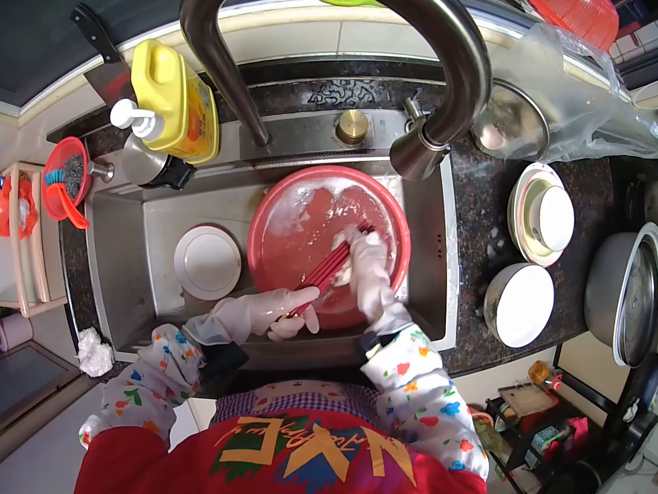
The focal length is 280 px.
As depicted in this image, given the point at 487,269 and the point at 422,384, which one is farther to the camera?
the point at 487,269

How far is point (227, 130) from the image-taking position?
0.439 m

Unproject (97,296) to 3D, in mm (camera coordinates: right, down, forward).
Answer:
(-507, 106, 454)

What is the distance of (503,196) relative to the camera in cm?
47.1

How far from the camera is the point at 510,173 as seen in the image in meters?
0.470

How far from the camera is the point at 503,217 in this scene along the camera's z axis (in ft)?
1.549

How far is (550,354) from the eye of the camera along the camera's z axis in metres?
1.236

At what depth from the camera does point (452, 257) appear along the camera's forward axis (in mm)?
476

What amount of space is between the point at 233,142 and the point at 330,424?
44.7 centimetres

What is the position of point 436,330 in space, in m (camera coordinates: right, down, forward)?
(0.216, 0.166, 0.515)

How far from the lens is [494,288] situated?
0.416 meters

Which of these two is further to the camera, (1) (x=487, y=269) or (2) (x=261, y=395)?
(1) (x=487, y=269)

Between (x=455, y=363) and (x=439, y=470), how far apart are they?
0.320 meters

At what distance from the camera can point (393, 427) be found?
12.86 inches

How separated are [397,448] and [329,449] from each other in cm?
6.7

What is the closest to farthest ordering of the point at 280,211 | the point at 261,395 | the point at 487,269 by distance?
the point at 261,395 < the point at 487,269 < the point at 280,211

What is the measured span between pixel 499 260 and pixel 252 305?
0.449m

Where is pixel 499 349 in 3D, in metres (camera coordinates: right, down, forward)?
(0.369, 0.217, 0.494)

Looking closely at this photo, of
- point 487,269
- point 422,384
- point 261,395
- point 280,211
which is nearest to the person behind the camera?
point 422,384

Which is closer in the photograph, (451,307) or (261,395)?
(261,395)

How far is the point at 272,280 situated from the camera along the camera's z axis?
583 mm

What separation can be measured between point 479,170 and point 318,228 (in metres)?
0.344

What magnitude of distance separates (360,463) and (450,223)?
1.342 feet
